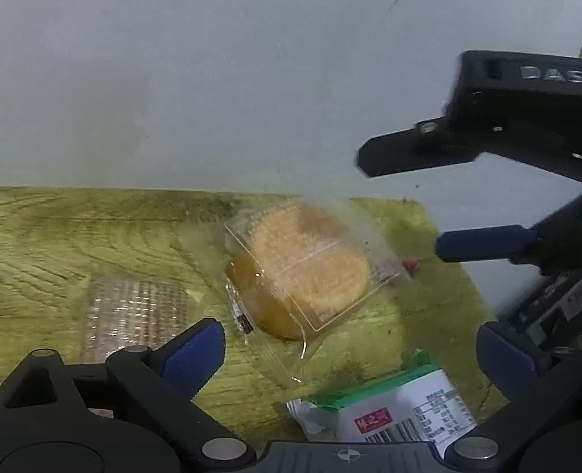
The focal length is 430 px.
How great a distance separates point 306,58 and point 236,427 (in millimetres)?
192

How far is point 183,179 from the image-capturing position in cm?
26.2

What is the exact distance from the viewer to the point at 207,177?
26.9 cm

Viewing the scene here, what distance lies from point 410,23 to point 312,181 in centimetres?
13.0

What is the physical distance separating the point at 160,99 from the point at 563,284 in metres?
0.74

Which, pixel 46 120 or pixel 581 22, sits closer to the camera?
pixel 46 120

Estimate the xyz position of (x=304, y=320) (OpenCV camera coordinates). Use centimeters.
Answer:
(0.6, 3.9, 19.9)

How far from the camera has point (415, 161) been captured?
6.37 inches

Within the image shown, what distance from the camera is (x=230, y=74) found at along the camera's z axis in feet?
0.71

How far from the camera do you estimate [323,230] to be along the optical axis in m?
0.23

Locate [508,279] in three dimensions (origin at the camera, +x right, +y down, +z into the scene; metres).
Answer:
(0.350, 0.073, 0.632)

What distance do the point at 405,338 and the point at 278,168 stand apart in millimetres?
137

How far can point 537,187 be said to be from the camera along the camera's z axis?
0.43 meters

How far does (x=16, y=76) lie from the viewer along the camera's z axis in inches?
6.67

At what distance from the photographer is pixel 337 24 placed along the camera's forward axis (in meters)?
0.21

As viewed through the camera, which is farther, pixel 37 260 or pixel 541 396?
pixel 37 260

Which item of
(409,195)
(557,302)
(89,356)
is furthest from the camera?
(557,302)

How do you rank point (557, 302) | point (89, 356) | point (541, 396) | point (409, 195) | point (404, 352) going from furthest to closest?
point (557, 302), point (409, 195), point (404, 352), point (89, 356), point (541, 396)

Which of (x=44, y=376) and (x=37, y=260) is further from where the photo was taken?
(x=37, y=260)

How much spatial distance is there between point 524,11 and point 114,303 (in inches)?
12.23

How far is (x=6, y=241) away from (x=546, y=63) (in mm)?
255

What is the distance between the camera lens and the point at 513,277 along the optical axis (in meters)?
0.63

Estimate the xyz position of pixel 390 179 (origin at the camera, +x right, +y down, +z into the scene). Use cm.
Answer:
(7.9, -4.6, 33.3)
